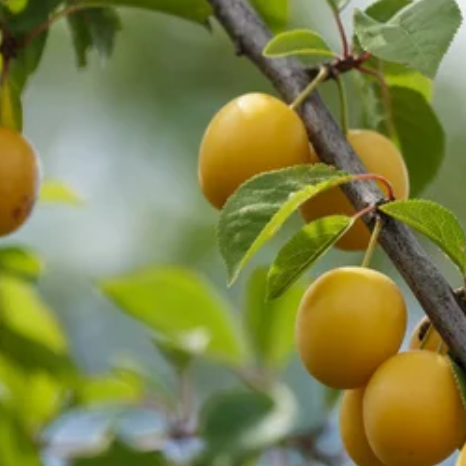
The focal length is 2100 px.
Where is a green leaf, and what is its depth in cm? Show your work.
Position in the image: (178, 311)
Opposite edges: (107, 279), (244, 347)
Size in the image = sqrt((244 - 107)^2 + (347 - 279)^2) = 153 px
True size: about 4.5 cm
Depth = focal length * true size / size in the image = 2100 * 4.5 / 153 = 61.8 cm
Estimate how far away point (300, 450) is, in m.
0.565
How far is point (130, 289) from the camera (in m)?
0.600
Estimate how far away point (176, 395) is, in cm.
61.7
